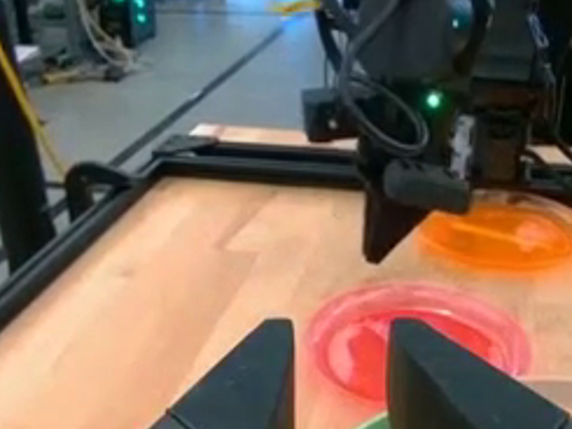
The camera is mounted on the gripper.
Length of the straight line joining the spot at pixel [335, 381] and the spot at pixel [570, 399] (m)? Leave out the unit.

0.161

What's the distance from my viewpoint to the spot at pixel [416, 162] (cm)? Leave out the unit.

50.2

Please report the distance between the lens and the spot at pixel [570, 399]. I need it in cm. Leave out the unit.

42.3

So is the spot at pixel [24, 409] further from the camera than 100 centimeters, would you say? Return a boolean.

False

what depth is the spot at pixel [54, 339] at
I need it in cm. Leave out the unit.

57.4

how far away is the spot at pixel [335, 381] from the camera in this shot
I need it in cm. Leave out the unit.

52.3

